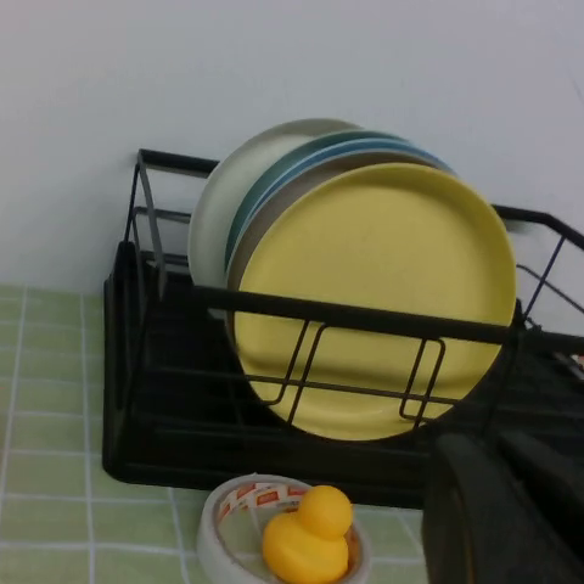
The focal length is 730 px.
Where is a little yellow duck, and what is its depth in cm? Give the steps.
Position in the image: (303, 546)
Opposite edges: (263, 534), (344, 534)
Apparent size = 344 − 263 = 81 px
Physical size ≈ 4.5 cm
Distance = focal length × physical size / apparent size = 730 × 4.5 / 81 = 40.6 cm
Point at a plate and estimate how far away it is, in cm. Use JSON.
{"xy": [400, 237], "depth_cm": 51.1}
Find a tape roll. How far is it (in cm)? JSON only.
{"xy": [251, 493], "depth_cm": 44.9}
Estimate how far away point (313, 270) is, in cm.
51.2
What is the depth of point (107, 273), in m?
0.699
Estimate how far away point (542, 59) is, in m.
0.672
